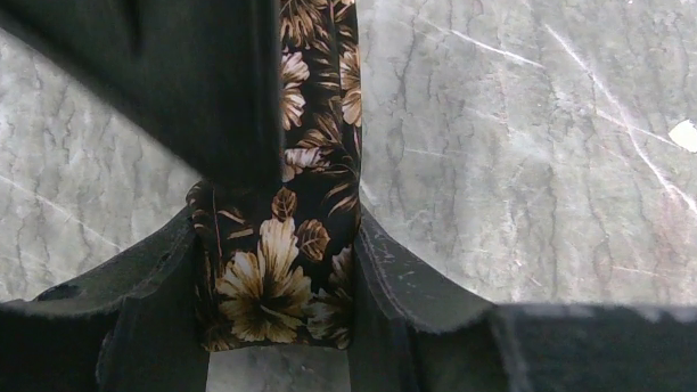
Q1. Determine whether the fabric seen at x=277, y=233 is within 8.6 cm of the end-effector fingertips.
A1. yes

